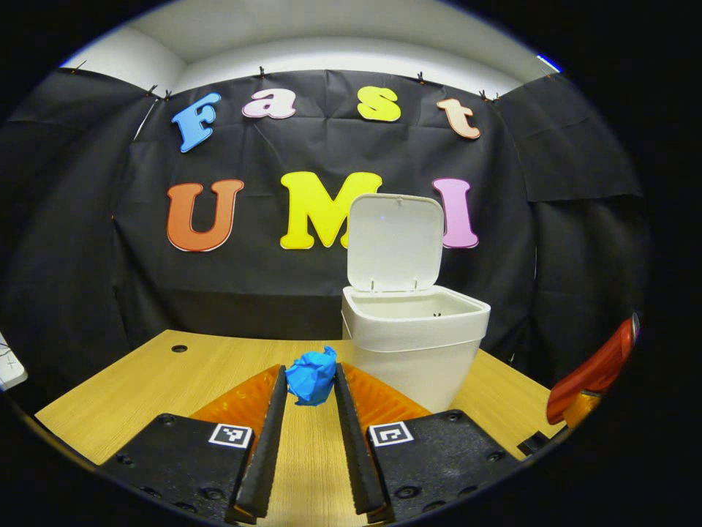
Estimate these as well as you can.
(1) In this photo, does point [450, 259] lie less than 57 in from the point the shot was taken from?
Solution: Yep
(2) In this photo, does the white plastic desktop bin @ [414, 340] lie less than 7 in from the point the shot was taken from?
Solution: Nope
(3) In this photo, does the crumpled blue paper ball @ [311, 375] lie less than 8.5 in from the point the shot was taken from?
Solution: Yep
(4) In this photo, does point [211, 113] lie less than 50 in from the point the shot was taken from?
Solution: Yep
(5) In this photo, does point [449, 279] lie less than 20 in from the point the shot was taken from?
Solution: Nope
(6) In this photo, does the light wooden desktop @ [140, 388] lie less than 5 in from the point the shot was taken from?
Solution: Nope
